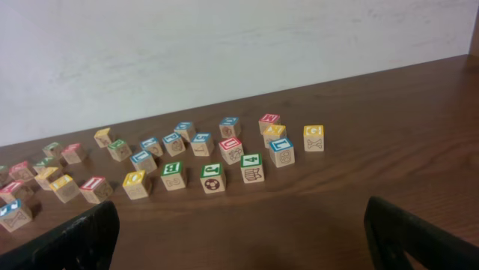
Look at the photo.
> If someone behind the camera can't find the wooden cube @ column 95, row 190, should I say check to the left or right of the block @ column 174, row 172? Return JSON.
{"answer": "left"}
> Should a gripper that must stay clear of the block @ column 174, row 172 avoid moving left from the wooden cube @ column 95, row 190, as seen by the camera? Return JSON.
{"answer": "no"}
